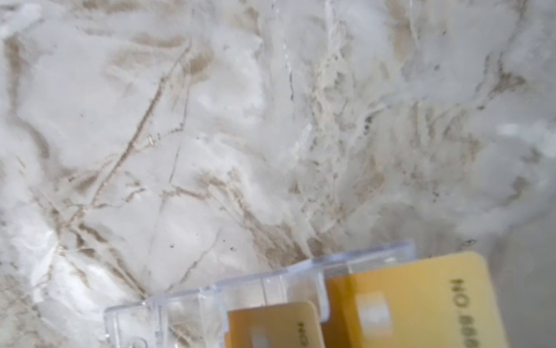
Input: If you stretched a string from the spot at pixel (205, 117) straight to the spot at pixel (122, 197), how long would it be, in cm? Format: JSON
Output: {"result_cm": 5.5}
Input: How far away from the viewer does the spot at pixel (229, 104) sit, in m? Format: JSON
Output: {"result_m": 0.222}
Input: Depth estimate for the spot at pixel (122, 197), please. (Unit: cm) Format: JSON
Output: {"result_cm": 20.5}
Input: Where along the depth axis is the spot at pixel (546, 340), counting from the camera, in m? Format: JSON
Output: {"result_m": 0.209}
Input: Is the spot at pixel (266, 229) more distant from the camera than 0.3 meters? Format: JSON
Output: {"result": false}
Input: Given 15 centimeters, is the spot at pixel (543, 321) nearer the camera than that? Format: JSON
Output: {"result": false}
